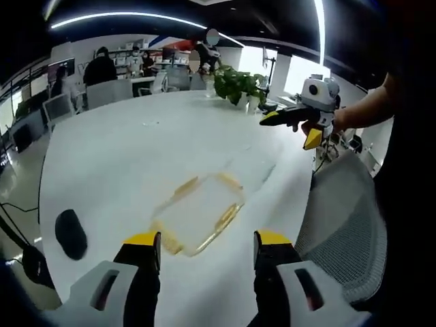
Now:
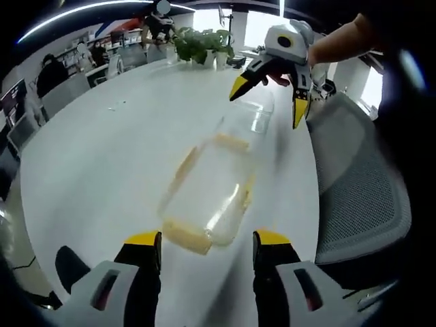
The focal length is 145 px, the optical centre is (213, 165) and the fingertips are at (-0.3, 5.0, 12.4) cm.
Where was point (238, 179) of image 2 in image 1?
[223, 210]
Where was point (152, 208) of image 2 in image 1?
[146, 214]
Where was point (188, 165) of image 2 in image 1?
[188, 189]
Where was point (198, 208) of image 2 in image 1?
[183, 222]
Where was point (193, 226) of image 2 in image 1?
[174, 232]
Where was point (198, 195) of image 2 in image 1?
[187, 213]
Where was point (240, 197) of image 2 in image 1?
[218, 223]
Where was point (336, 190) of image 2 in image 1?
[314, 254]
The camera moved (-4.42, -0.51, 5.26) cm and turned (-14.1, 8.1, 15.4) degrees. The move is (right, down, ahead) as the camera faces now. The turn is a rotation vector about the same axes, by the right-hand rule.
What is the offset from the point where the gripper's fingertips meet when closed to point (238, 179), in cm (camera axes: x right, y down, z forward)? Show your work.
Match in image 1: (223, 210)
Lens distortion: small
Corrected for the turn = (223, 210) rotated by (14.1, -8.1, -15.4) degrees = (209, 172)
Shift in x = 209 − 238 = -29 px
Pixels from centre = 209 − 213 = -4 px
Depth = (focal length × move right − pixels from centre × move ahead) ÷ shift = (145 × (-4.42) − (-4) × 5.26) ÷ (-29) = (-640.9 − (-21.04)) ÷ (-29) = -619.86 ÷ (-29) = 21.4 cm
Right of the camera ≈ 3.8 cm
Down from the camera ≈ 2.2 cm
Offset = (right, down, depth) − fingertips = (3.8, 2.2, 21.4) − (-0.3, 5.0, 12.4) = (4.1, -2.8, 9.0) cm
Is that point where the fingertips would close? no
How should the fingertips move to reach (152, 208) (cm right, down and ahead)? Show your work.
Match in image 1: (146, 214)
Lens distortion: too large to triangulate
Estimated depth ≈ 17.8 cm
Right of the camera ≈ -8.2 cm
Down from the camera ≈ 5.8 cm
Offset = (right, down, depth) − fingertips = (-8.2, 5.8, 17.8) − (-0.3, 5.0, 12.4) = (-7.9, 0.8, 5.4) cm
Is that point where the fingertips would close? no
